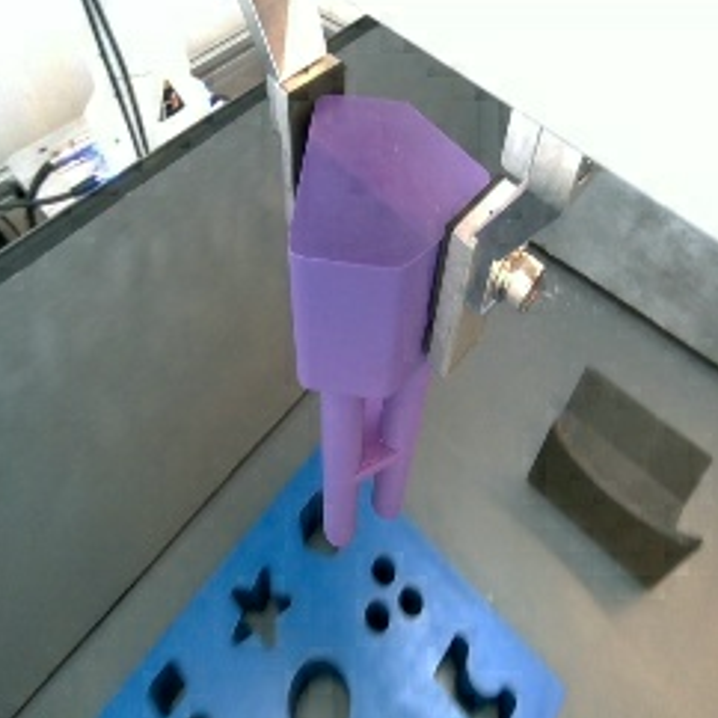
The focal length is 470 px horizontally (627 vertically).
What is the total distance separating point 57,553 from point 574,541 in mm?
433

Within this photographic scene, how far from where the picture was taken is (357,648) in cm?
32.6

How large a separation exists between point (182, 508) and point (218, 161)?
24.1 cm

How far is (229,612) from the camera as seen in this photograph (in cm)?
33.6

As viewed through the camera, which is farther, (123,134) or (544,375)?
(123,134)

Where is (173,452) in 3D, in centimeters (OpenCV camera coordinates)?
(-16.4, 6.2, 40.6)

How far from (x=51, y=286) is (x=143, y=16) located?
0.958ft

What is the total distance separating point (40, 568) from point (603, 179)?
24.83 inches

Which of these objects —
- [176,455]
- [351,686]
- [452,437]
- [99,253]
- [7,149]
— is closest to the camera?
[351,686]

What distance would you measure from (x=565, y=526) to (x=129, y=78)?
534 mm

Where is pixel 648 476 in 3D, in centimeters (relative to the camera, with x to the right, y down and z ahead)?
(27.2, 8.3, 43.9)

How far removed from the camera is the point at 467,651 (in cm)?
33.1

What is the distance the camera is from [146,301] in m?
0.391

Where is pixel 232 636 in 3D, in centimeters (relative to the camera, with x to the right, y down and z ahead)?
(-9.1, 15.0, 32.9)

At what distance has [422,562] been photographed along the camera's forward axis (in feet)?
1.169

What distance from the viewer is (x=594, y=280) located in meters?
0.560

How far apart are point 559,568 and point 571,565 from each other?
0.43 inches

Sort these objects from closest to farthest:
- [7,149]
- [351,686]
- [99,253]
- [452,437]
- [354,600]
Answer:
[351,686] → [354,600] → [99,253] → [452,437] → [7,149]

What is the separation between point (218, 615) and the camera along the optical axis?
0.335 meters

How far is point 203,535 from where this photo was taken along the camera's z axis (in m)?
0.414

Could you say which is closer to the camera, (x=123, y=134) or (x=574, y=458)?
(x=574, y=458)

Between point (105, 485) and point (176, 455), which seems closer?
point (105, 485)

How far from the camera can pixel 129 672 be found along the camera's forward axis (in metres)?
0.360
